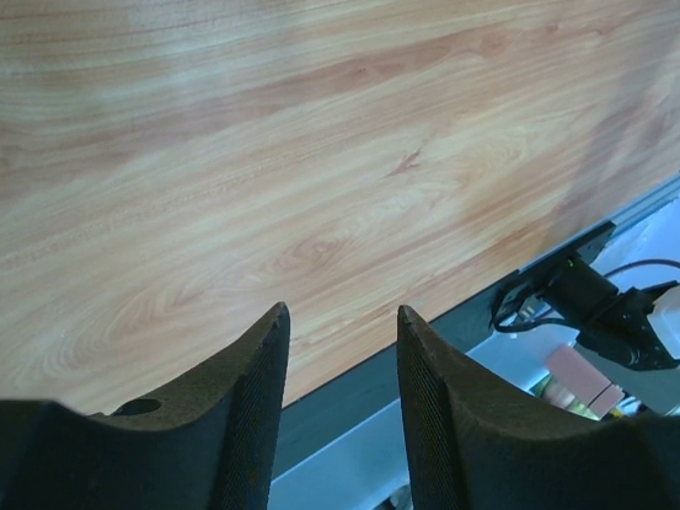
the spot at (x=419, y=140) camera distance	260 millimetres
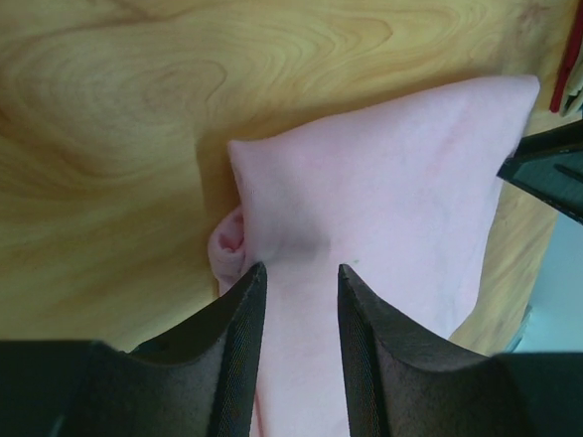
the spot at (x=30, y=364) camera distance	33 millimetres
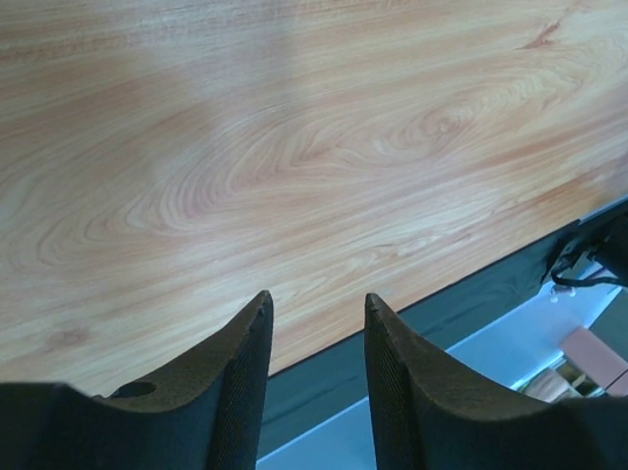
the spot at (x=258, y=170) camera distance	183 millimetres
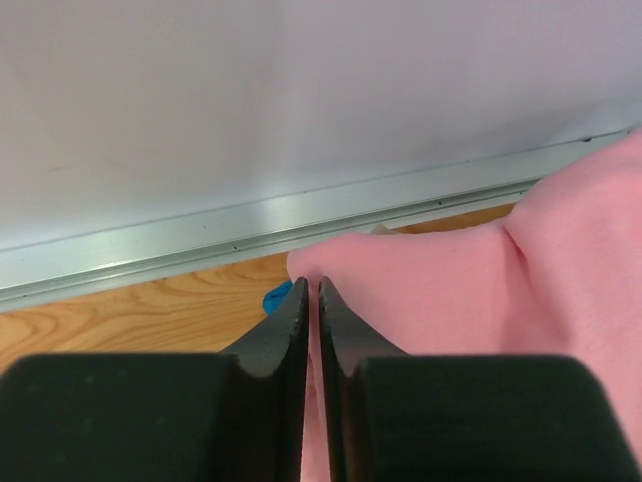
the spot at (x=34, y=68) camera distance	107 millimetres
